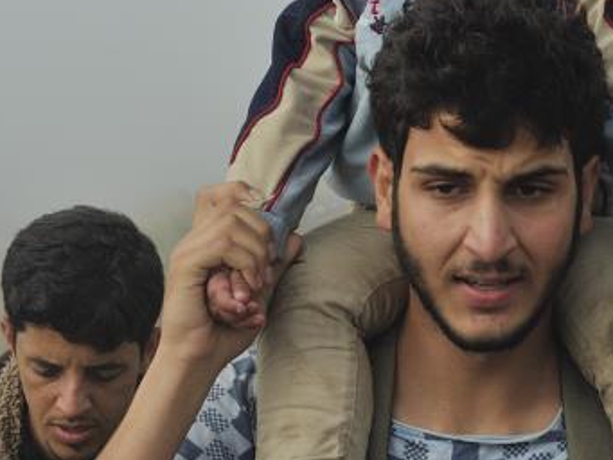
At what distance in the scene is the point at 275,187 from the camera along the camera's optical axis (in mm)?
2607

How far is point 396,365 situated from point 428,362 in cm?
6

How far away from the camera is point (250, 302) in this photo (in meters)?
2.23

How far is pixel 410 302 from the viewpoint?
95.6 inches

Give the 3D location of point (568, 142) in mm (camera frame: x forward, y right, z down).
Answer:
(2251, 384, -127)

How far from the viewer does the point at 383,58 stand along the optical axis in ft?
7.60

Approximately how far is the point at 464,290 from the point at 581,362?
264 millimetres

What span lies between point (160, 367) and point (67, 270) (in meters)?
0.97

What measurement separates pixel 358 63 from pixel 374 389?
0.67 meters

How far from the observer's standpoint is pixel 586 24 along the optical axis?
7.95 ft

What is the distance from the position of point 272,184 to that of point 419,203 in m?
0.43

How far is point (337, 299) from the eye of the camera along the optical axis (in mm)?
2363

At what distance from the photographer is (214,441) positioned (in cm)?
238

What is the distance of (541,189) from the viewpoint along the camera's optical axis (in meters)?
2.24

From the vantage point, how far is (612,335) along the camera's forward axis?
2294 millimetres

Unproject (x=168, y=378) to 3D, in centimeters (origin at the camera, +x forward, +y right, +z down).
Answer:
(220, -20, 21)

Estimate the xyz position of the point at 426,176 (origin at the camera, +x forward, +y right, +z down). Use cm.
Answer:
(224, 18, -8)

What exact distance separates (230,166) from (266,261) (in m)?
0.39
